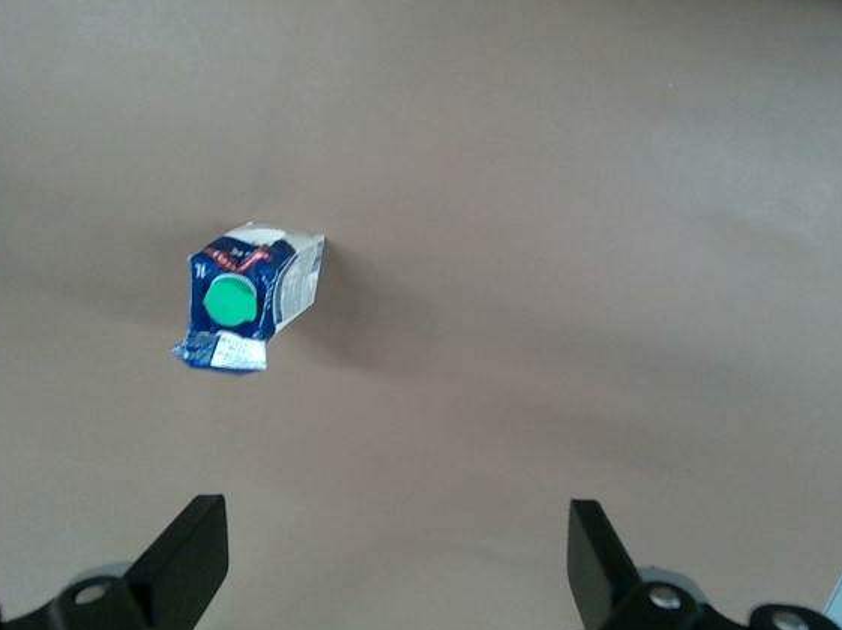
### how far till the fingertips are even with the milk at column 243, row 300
Approx. 8.8 inches.

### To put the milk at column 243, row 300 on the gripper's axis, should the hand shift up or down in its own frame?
Up.

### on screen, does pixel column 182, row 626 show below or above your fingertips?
Below.

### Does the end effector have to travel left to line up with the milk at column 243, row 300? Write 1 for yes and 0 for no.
1

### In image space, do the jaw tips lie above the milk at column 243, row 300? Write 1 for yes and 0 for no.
0.

